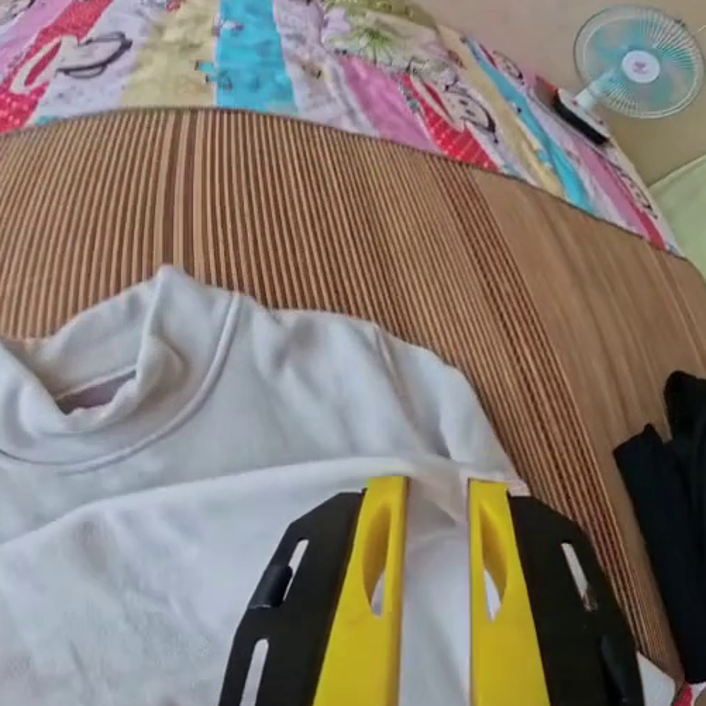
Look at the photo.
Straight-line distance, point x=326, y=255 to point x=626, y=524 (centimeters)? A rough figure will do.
48 centimeters.
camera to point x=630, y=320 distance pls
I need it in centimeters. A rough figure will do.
63 centimeters.
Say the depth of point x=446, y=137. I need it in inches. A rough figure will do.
27 inches.
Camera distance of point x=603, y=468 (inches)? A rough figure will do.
17 inches.
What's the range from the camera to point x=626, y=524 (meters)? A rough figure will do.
0.39 meters.
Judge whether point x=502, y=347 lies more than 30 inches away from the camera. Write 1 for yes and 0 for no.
0
